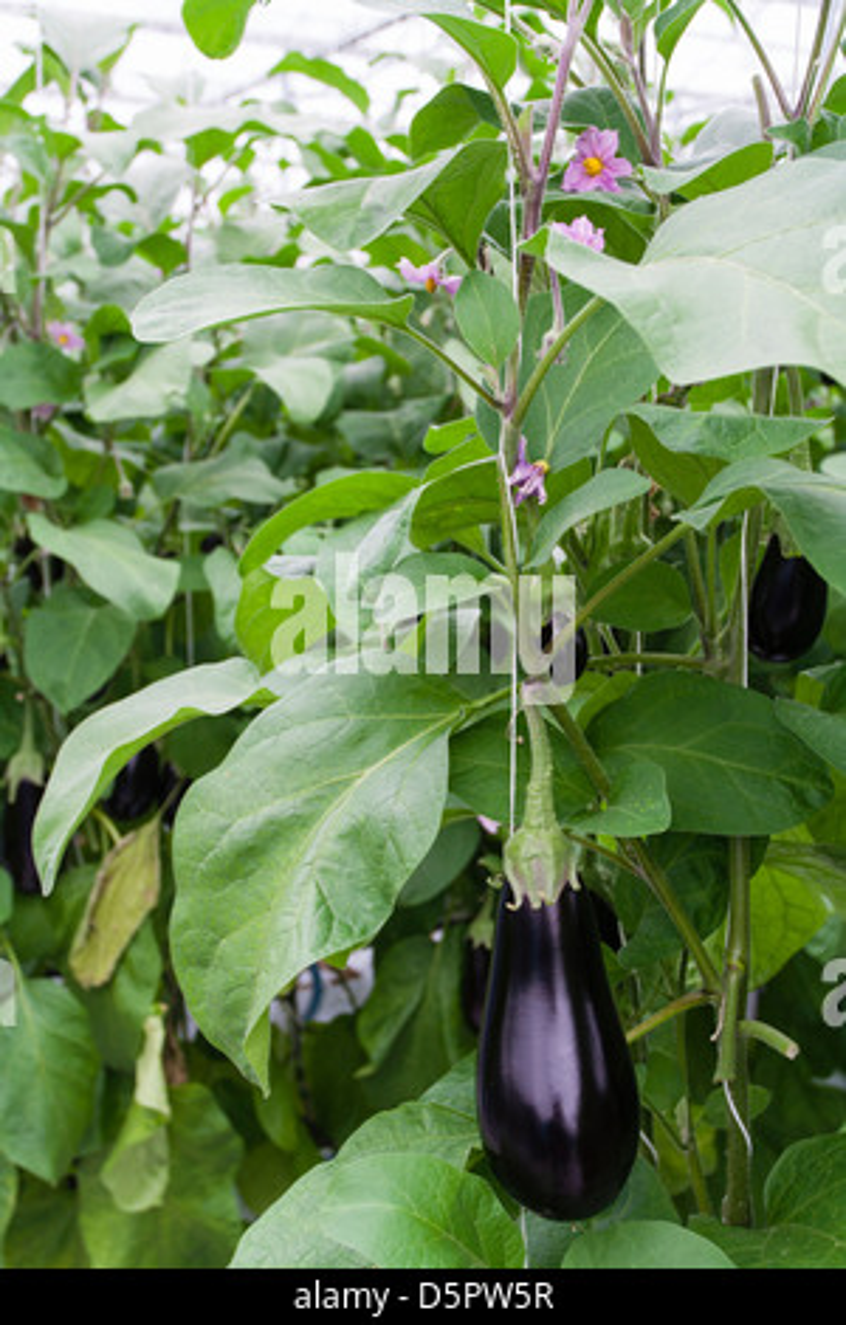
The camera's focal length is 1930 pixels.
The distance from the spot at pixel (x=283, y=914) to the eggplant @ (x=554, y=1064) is 0.172 m.
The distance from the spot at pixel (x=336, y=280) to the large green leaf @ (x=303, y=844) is 0.304 m.
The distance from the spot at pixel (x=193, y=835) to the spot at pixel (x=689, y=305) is 0.403 m.
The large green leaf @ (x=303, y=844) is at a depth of 1.043 m.
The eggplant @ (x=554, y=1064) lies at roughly 0.945 m from the camera.
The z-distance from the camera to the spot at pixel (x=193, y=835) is 1.052 m.
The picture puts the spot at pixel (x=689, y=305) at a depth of 0.851 m.
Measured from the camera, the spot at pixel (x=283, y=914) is 1.025 m away.
